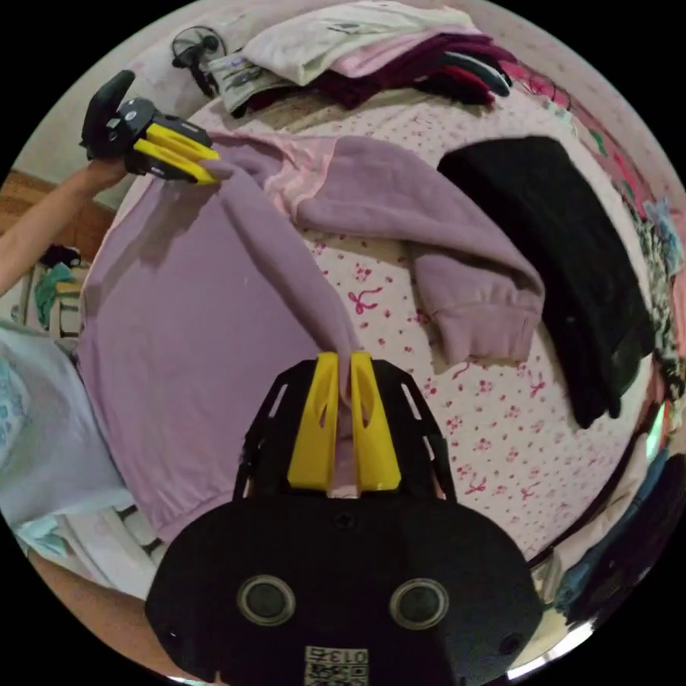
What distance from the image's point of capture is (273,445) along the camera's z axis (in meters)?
0.07

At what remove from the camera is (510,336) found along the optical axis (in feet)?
0.50

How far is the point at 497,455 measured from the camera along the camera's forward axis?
16.4 cm

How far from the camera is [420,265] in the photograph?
0.546 feet

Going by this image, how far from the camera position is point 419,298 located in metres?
0.18

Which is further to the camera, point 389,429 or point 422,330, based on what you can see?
point 422,330

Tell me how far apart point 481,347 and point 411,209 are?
0.13 m

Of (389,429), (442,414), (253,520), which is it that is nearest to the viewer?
(253,520)

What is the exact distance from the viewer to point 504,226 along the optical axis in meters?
0.15

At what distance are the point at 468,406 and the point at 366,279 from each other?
0.15 m

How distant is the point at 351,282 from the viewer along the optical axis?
19.3 centimetres

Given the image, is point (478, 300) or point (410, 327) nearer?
point (478, 300)

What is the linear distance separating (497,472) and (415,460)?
0.20 meters

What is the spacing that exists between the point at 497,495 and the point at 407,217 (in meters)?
0.30

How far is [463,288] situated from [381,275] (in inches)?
2.86

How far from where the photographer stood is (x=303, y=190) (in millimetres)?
204

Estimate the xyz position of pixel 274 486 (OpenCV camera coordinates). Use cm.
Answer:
(-2.1, 4.3, 5.4)

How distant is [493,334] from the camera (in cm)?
15.4

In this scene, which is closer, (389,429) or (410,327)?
(389,429)

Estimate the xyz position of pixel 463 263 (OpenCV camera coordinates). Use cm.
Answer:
(9.8, -6.6, 15.3)

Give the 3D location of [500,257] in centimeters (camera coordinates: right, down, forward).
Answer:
(12.9, -7.2, 14.0)

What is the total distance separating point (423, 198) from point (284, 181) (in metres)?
0.16

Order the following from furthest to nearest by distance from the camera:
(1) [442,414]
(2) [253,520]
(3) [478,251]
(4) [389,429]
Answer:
(1) [442,414] → (3) [478,251] → (4) [389,429] → (2) [253,520]
